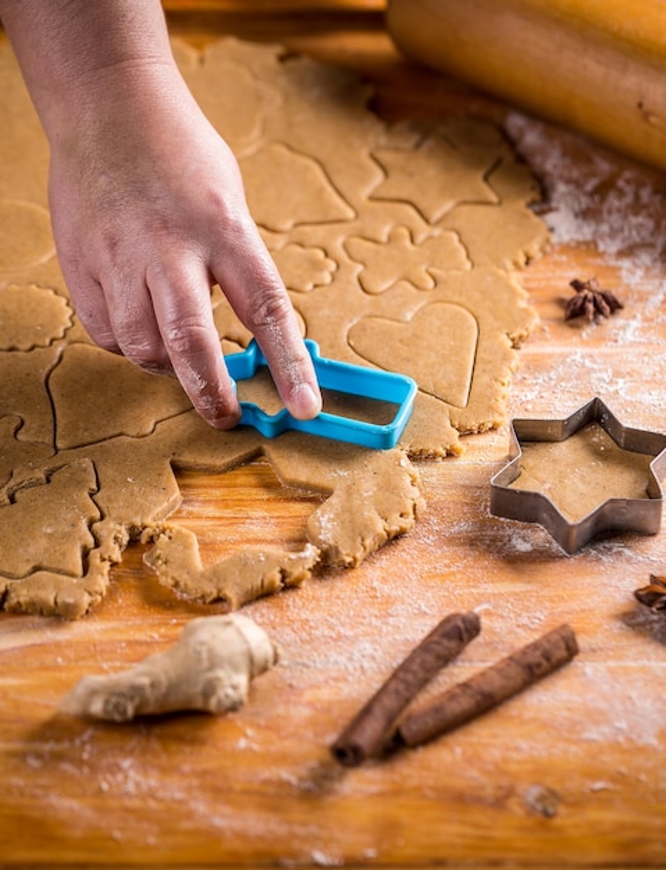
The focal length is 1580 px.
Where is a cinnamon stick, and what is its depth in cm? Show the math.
Pixel: (488, 687)
Edges: (395, 742), (574, 637)
Size in the image = sqrt((574 - 395)**2 + (742 - 637)**2) = 208 px
True size ~ 7.3 cm
Depth = focal length * true size / size in the image = 1580 * 7.3 / 208 = 55.5 cm
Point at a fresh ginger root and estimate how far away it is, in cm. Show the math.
Pixel: (182, 674)
Edges: (63, 710), (274, 644)
Size in the image = sqrt((274 - 63)**2 + (710 - 644)**2) = 221 px
True size ~ 7.7 cm
Depth = focal length * true size / size in the image = 1580 * 7.7 / 221 = 55.0 cm
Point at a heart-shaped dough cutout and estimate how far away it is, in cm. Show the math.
Pixel: (424, 348)
Edges: (349, 330), (473, 362)
Size in the image = sqrt((473 - 349)**2 + (362 - 330)**2) = 128 px
True size ~ 5.6 cm
Depth = focal length * true size / size in the image = 1580 * 5.6 / 128 = 69.1 cm
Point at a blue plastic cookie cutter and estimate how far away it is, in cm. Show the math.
Pixel: (334, 382)
Edges: (231, 377), (410, 412)
Size in the image = sqrt((410 - 231)**2 + (412 - 377)**2) = 182 px
True size ~ 7.5 cm
Depth = focal length * true size / size in the image = 1580 * 7.5 / 182 = 65.1 cm
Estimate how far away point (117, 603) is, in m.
0.59
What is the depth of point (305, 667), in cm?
56.7
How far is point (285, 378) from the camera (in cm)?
62.3
